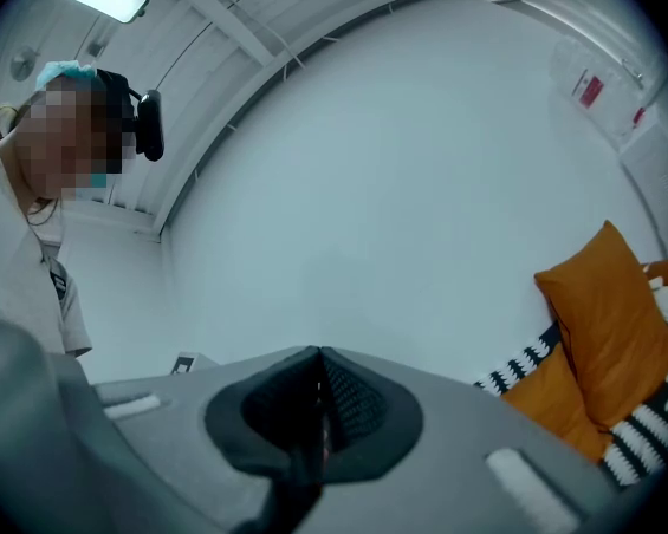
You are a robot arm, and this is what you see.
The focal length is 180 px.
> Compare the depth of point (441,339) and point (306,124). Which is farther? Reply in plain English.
Of point (441,339) and point (306,124), the one farther from the camera is point (306,124).
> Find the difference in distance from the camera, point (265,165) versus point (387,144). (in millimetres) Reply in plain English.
Point (265,165) is farther from the camera than point (387,144) by 301 millimetres.
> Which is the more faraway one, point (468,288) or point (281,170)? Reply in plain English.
Seen from the camera, of point (468,288) and point (281,170) the further one is point (281,170).
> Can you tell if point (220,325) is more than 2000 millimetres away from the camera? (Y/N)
N
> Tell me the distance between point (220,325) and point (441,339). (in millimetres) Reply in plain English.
Straight-line distance, point (220,325) to point (441,339): 1224 millimetres.
